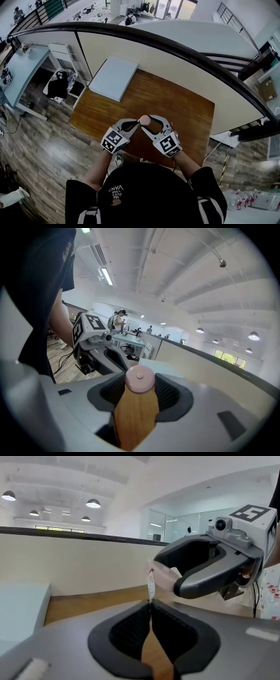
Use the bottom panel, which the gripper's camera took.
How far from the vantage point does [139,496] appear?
10.037 ft

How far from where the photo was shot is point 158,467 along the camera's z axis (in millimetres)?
2115

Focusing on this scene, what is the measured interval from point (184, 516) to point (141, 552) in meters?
4.322

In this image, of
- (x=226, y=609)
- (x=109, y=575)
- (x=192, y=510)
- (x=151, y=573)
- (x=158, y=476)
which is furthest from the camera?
(x=192, y=510)

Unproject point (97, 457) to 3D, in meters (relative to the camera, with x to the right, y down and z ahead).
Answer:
(-1.498, -3.394, 2.194)

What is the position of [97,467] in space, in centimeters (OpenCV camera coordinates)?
(-164.7, -343.0, 267.3)

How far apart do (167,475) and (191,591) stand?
2988mm

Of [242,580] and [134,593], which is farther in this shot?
[134,593]

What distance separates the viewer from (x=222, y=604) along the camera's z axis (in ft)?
1.364

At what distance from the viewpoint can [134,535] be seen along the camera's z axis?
383.3cm

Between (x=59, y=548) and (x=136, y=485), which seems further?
(x=136, y=485)

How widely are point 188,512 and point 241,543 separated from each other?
458.1 centimetres

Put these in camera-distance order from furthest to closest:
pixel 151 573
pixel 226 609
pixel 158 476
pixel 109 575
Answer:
pixel 158 476
pixel 109 575
pixel 226 609
pixel 151 573

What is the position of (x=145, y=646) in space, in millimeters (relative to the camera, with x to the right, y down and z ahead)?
(10, 205, 255)

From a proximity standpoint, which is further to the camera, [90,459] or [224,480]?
[90,459]

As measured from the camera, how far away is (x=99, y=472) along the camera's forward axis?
9.663 feet

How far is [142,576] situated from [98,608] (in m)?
0.325

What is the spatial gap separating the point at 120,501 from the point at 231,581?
522.0 cm

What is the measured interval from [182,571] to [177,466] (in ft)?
9.169

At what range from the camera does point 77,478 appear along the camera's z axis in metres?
3.032

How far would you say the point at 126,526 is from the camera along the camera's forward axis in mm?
4191

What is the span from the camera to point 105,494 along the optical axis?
431.5 centimetres

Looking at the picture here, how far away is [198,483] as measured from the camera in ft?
4.630
